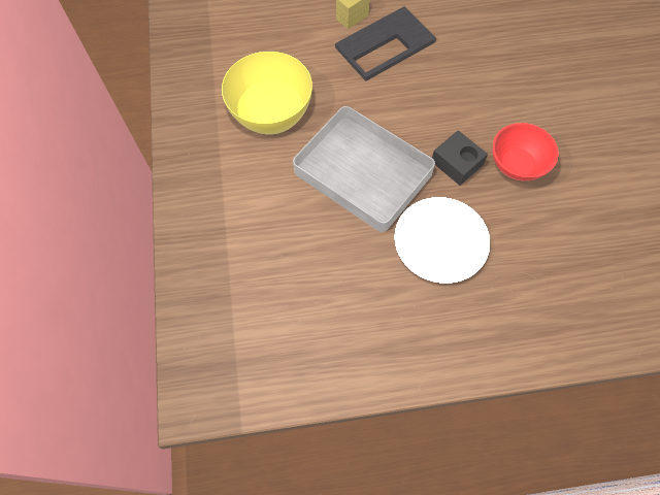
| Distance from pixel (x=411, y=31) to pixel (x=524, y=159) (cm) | 31 |
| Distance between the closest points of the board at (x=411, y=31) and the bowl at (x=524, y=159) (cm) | 23 |
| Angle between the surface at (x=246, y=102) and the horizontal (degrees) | 0 |
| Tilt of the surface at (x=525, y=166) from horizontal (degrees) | 0 |
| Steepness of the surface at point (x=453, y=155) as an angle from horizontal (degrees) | 0 |
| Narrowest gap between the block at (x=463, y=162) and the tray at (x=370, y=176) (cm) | 1 |
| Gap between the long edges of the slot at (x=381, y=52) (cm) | 4 |
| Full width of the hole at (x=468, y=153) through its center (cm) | 3 |
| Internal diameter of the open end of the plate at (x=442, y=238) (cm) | 14 |
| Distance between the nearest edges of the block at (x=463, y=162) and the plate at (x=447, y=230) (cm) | 3 |
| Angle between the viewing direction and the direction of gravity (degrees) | 24 |
